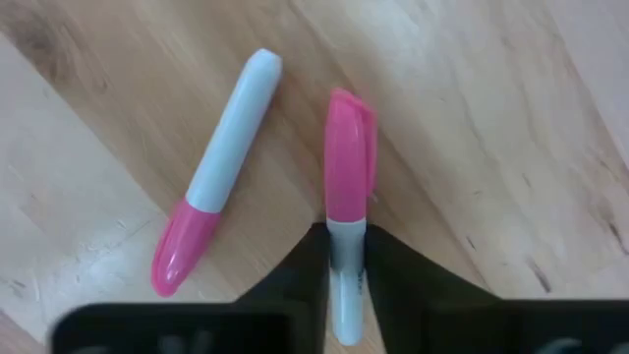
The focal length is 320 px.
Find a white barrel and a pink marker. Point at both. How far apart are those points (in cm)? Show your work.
White barrel: at (212, 182), depth ≈ 8.6 cm
Pink marker: at (187, 236), depth ≈ 8.8 cm
Gap across the image ≈ 1.7 cm
Depth gap = 8.8 - 8.6 = 0.2 cm
Distance = √(gap across the image² + depth gap²) = √(1.7² + 0.2²) = 1.7 cm
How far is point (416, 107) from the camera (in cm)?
8.4
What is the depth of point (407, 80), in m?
0.082
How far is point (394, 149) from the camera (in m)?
0.088
